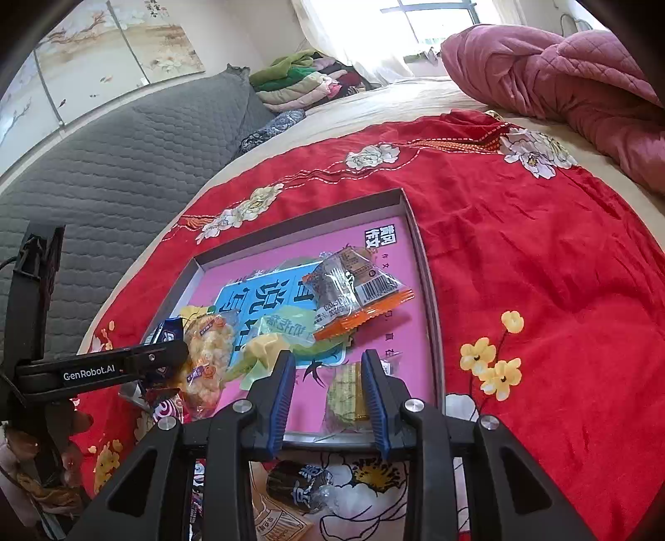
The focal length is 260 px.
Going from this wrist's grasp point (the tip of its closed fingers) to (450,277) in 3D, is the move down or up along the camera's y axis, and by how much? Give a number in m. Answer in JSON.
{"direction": "up", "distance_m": 0.047}

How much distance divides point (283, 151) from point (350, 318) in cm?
71.1

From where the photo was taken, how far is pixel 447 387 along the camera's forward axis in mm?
127

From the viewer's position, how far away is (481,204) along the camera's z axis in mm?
205

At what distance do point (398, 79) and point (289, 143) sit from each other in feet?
6.12

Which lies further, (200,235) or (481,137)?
(200,235)

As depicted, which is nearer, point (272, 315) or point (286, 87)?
point (272, 315)

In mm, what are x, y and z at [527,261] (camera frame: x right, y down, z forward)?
(149, -22, 149)

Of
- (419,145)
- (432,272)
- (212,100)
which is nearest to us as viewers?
(432,272)

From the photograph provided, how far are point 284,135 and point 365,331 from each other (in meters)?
1.08

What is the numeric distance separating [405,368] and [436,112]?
0.66m

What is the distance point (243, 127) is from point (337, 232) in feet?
4.38

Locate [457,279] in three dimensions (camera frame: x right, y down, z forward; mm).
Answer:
(93, -8, 170)

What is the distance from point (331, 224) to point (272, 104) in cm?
174.3

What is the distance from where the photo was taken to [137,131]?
0.63 metres

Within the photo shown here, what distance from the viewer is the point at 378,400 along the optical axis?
0.276ft

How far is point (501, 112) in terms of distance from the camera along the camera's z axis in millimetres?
402

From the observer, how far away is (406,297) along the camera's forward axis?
155mm

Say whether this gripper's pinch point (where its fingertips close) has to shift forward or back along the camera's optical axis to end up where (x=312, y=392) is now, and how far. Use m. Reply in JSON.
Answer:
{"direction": "forward", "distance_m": 0.027}

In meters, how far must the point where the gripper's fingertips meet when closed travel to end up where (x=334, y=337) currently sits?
0.04

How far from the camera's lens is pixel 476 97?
0.44 meters

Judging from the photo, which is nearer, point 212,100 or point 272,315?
point 272,315

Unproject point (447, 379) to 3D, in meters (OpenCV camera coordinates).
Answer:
(0.068, 0.051, 0.130)

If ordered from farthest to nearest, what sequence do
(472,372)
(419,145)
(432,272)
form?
(419,145)
(432,272)
(472,372)

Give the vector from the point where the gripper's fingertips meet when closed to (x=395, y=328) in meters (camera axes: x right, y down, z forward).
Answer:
(0.042, -0.012, 0.036)

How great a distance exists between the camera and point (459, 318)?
0.493 feet

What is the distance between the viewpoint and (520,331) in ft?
0.41
